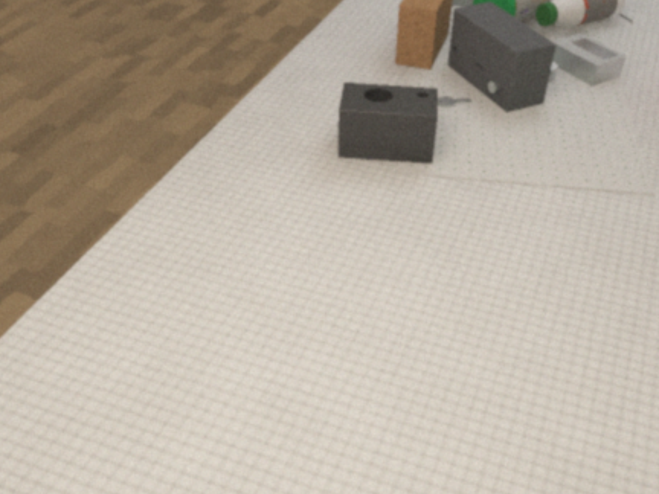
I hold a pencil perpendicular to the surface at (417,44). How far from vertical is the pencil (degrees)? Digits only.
90
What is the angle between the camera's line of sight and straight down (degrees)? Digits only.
51
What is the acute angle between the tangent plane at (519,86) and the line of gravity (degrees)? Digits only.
1
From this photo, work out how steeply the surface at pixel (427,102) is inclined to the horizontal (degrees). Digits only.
4
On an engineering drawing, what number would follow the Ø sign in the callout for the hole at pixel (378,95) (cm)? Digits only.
3.0
